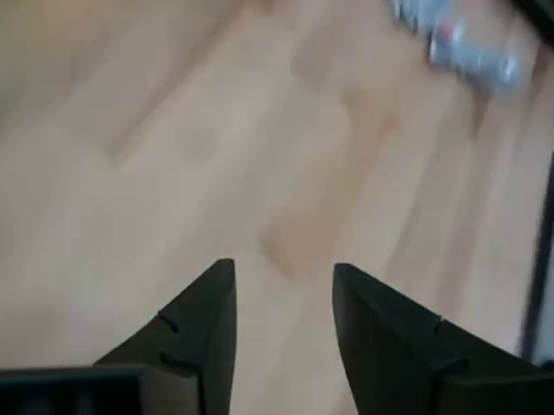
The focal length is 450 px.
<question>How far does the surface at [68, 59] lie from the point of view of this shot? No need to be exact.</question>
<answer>0.23 metres</answer>
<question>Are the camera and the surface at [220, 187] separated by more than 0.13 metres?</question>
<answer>yes</answer>
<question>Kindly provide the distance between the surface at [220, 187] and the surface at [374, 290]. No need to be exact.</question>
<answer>0.18 metres</answer>
